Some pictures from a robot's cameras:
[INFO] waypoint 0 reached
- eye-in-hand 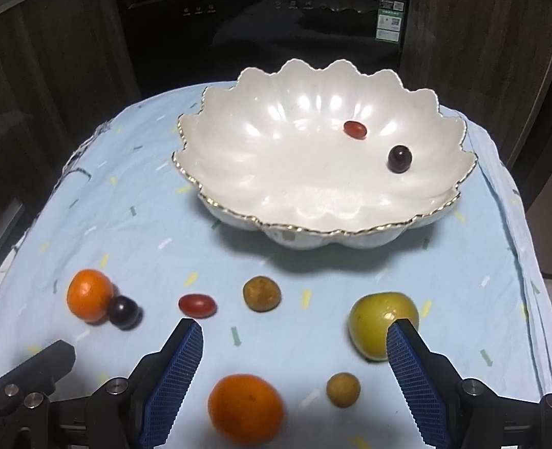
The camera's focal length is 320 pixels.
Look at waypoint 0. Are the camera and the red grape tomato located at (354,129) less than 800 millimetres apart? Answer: yes
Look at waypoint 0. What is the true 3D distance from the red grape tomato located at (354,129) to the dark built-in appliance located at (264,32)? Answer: approx. 335 millimetres
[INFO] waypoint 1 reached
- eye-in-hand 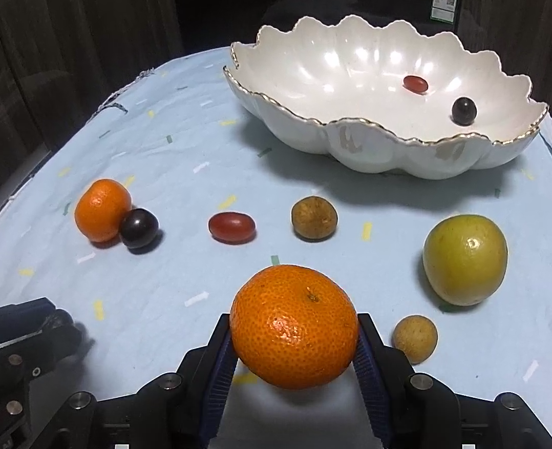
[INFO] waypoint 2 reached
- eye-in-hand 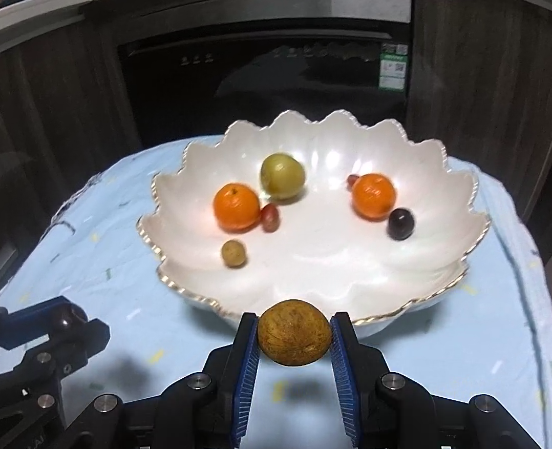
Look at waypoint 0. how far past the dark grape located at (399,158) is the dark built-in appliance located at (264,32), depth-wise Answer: approx. 227 millimetres
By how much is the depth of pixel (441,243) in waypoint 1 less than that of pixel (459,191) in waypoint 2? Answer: 103 millimetres
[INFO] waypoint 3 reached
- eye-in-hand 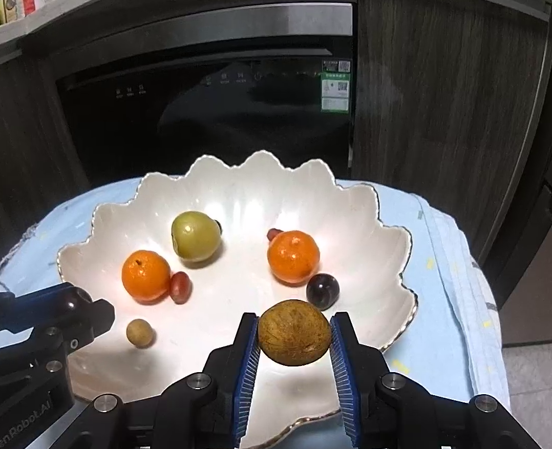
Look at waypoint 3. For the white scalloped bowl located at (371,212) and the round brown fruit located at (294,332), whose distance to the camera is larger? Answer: the white scalloped bowl
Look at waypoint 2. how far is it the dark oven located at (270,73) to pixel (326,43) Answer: approx. 118 millimetres
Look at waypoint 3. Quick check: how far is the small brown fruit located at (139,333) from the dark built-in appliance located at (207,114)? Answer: approx. 399 millimetres
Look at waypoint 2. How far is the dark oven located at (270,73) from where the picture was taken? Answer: approx. 530 millimetres
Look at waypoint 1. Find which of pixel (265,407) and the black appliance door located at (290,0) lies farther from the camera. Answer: the black appliance door located at (290,0)
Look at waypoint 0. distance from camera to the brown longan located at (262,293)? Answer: approx. 223 millimetres
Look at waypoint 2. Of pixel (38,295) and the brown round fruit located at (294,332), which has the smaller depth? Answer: the brown round fruit located at (294,332)
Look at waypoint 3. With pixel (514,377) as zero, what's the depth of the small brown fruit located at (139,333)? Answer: approx. -344 millimetres
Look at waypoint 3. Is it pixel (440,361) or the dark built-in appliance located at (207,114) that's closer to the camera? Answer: pixel (440,361)
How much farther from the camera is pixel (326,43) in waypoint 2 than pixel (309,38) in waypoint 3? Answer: 64 millimetres
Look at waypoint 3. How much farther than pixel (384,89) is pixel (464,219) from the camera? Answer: approx. 115 millimetres
